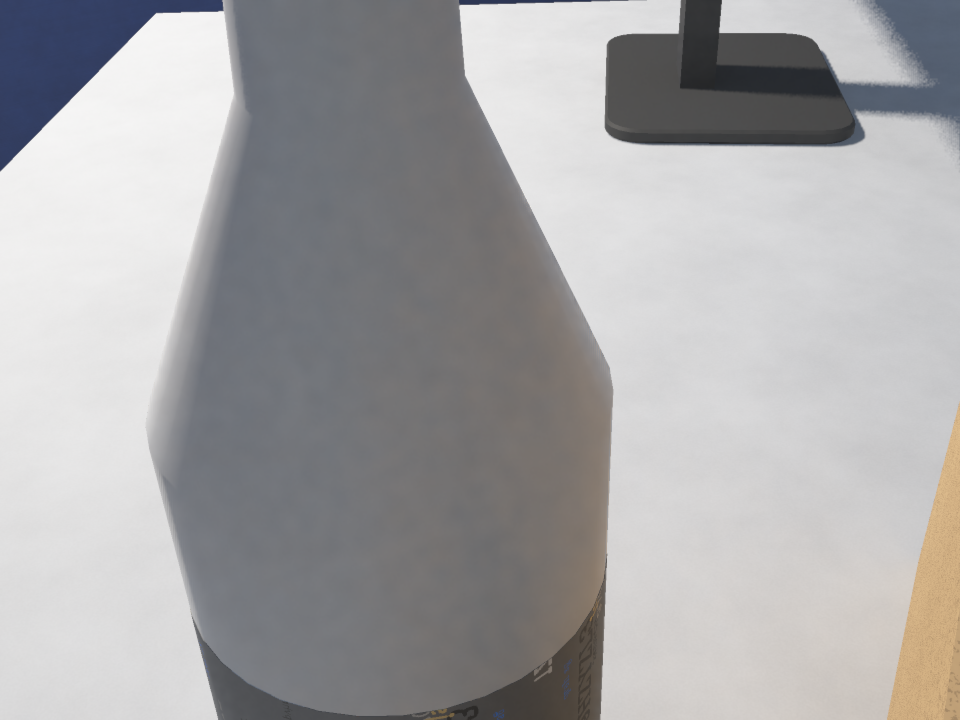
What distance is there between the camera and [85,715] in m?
0.353

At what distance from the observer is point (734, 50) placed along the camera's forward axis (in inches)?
34.09

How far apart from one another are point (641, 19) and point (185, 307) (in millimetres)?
896

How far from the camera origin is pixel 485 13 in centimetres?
101.3

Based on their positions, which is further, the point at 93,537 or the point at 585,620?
the point at 93,537

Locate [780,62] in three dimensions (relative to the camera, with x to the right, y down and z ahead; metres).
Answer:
(0.233, -0.230, 0.838)

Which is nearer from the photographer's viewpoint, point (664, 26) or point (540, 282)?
point (540, 282)

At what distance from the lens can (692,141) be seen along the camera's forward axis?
732 mm

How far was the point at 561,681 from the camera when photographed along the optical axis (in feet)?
0.595

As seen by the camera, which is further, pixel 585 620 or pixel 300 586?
pixel 585 620

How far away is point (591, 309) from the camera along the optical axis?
557 millimetres

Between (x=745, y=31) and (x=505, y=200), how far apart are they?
2.823 feet

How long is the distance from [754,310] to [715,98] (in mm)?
281

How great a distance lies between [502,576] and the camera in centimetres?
15.8

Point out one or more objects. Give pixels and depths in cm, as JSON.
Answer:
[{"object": "monitor", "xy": [728, 99], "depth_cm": 77.5}]

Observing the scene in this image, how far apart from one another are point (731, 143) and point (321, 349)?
25.05 inches

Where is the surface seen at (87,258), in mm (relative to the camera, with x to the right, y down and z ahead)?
(-227, -59, 624)

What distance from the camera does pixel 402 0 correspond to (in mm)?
132
